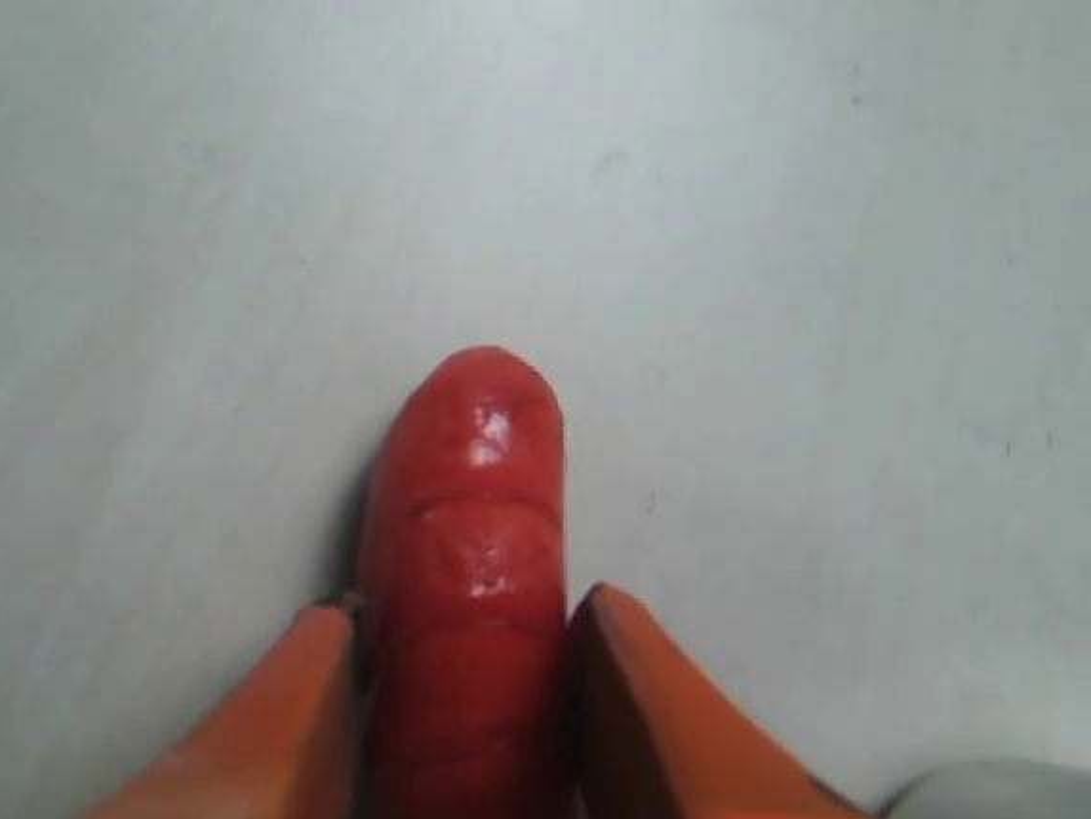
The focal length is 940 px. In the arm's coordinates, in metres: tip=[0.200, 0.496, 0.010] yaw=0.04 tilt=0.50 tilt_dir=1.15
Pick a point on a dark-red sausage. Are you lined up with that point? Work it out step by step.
Dark-red sausage: at (461, 572)
Where the gripper would land: (474, 663)
Error right in the picture ≈ -0.006 m
Error up in the picture ≈ 0.012 m
Picture right, in the arm's axes = (cos(yaw), sin(yaw)) = (cos(0.04), sin(0.04)) = (0.999, 0.040)
Picture up, in the arm's axes = (-sin(yaw), cos(yaw)) = (-0.040, 0.999)
Move = error right × picture right + error up × picture up = -0.006 × (0.999, 0.040) + 0.012 × (-0.040, 0.999) = (-0.006, 0.012) m
Goal = tip + move = (0.200, 0.496) + (-0.006, 0.012) = (0.194, 0.508) m
Length of the move = √((-0.006)² + 0.012²) = 0.013 m
Lined up (within 0.02 m)? 0.013 < 0.02, so yes
